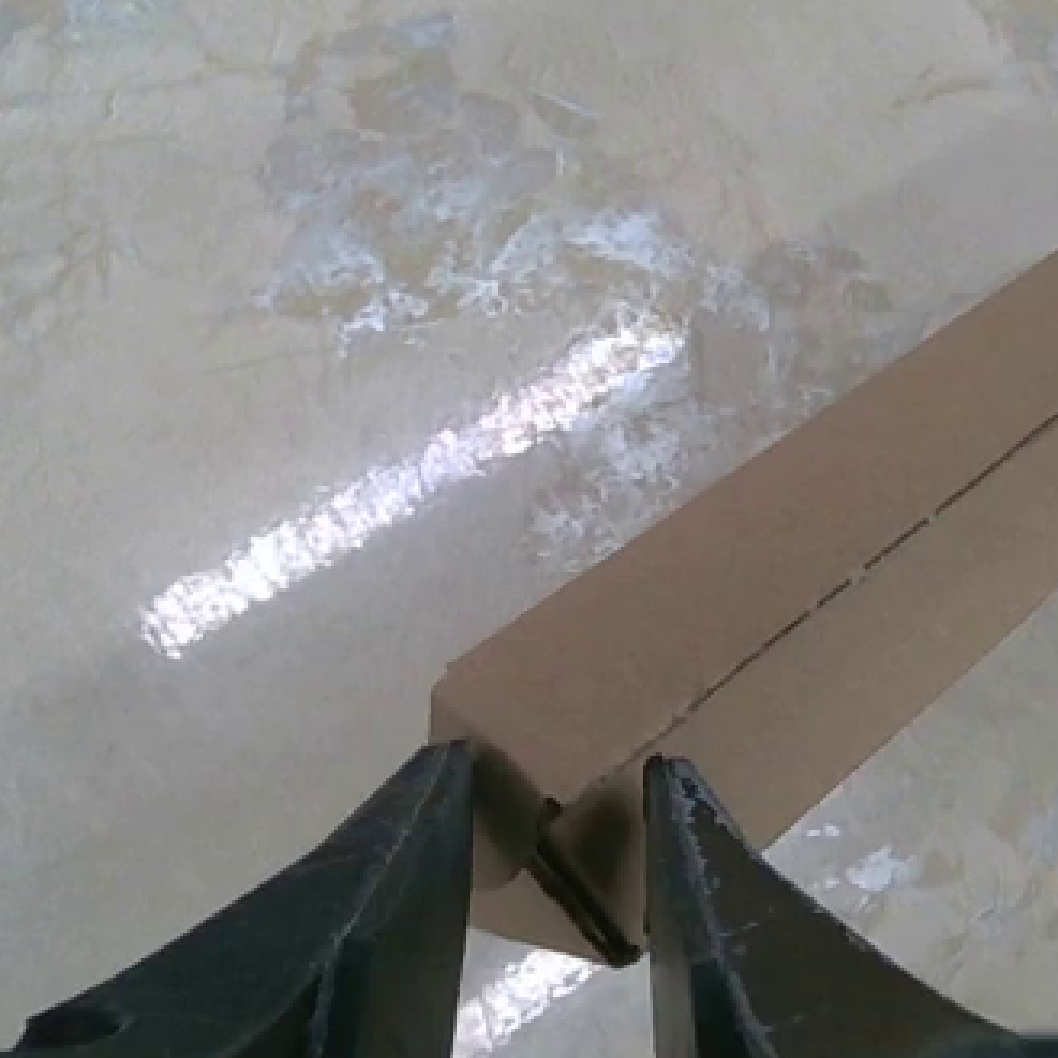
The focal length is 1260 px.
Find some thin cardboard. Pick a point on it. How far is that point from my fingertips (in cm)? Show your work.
Where the fingertips would meet: at (555, 777), depth ≈ 14.8 cm
Thin cardboard: at (773, 631), depth ≈ 15.9 cm
Forward = object depth − fingertip depth = 15.9 − 14.8 = 1.1 cm
Right of the fingertips ≈ 2.7 cm
Down from the fingertips ≈ -1.7 cm
Straight-line distance = √(forward² + right² + down²) = √(1.1² + 2.7² + (-1.7)²) = 3.4 cm
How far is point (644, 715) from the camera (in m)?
0.151
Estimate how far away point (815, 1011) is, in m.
0.075
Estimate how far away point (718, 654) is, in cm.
15.6
